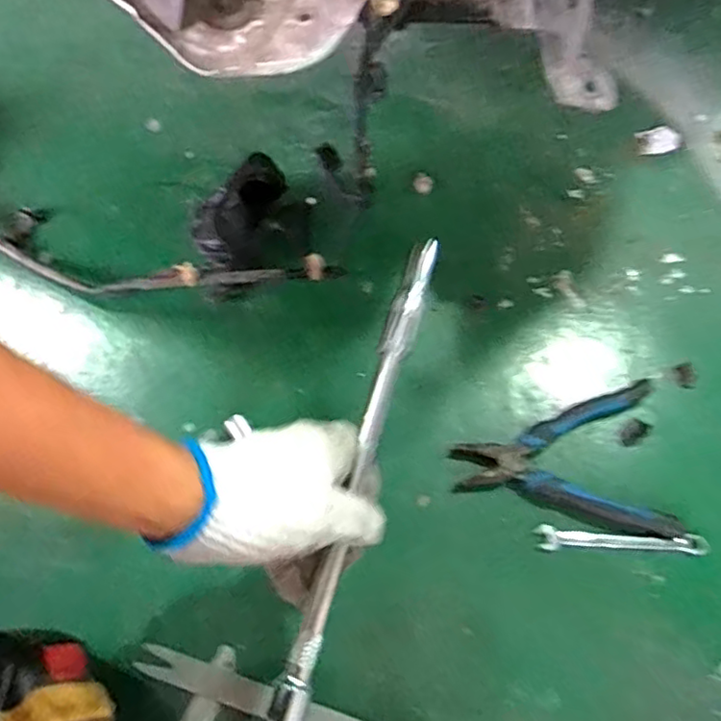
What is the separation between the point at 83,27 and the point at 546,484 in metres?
0.712

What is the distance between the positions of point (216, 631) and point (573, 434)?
33.9 cm

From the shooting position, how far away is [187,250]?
0.639m

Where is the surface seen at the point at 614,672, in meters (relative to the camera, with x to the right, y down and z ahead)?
(0.195, 0.239, 0.498)

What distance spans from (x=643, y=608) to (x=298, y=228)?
44.6cm

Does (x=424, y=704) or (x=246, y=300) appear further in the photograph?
(x=246, y=300)

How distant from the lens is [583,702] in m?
0.492

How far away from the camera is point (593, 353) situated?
60.2 centimetres

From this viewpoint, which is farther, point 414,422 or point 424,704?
point 414,422

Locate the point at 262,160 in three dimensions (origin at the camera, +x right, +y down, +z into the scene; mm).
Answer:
(-90, -185, 601)

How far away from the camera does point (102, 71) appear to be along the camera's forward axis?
0.729 metres

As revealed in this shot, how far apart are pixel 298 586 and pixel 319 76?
0.554m

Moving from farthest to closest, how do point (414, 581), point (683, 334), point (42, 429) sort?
point (683, 334), point (414, 581), point (42, 429)

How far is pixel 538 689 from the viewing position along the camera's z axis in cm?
49.4

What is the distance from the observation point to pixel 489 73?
2.379ft

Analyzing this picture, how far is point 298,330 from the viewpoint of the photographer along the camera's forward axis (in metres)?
0.614

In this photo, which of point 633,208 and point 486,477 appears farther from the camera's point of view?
point 633,208

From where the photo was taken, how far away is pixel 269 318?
2.041 feet

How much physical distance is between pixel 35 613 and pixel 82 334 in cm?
24.5

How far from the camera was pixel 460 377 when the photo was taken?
59.0 cm

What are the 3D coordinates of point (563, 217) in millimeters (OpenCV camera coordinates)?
(208, -146, 661)

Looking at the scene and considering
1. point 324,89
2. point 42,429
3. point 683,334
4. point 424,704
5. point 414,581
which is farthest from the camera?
point 324,89

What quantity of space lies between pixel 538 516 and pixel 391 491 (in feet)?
0.411
